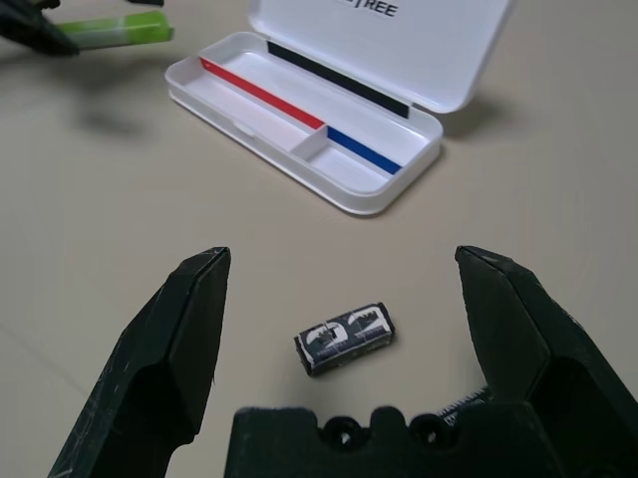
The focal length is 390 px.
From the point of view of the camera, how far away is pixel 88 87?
30.0cm

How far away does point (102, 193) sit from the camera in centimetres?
23.3

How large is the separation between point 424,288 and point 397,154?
0.092m

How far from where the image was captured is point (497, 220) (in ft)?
0.713

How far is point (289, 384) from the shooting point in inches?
6.59

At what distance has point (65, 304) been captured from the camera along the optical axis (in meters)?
0.191

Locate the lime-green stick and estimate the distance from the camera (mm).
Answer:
(112, 30), 332 mm

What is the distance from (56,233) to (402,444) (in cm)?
22.7

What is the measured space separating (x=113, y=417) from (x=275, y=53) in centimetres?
30.3

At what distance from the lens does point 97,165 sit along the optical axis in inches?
9.74

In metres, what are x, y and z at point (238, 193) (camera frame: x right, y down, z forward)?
(-0.044, -0.027, 0.231)

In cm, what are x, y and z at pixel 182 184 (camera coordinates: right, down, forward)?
(-7.8, -3.3, 23.6)

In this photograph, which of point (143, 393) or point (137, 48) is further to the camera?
point (137, 48)

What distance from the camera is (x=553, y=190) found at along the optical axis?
230 millimetres

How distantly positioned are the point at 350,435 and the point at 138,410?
40mm

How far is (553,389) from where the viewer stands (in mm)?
77

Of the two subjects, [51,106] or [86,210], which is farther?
[51,106]

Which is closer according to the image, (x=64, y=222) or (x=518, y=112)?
(x=64, y=222)
